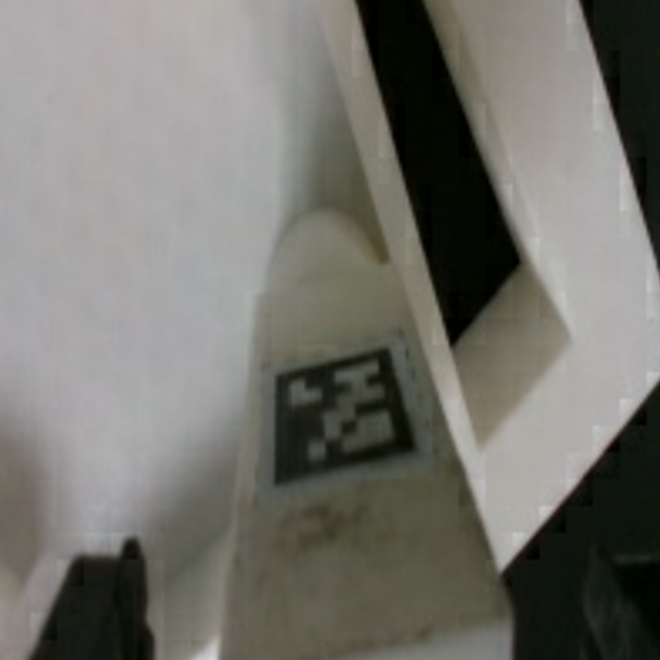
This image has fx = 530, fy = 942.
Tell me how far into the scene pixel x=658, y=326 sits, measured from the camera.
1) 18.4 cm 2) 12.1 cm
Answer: 2
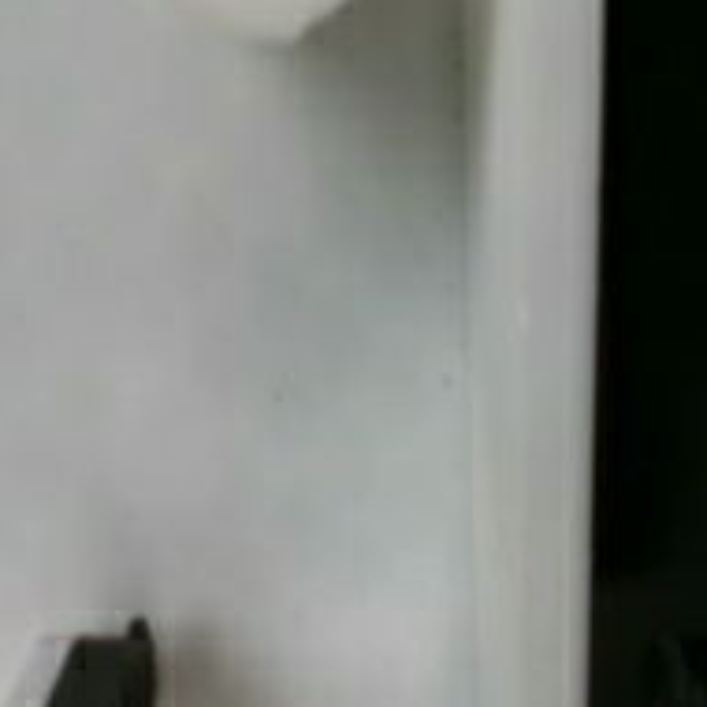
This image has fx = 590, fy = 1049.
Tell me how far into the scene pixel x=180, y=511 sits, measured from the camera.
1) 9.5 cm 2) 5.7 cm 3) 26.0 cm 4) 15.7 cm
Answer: 1
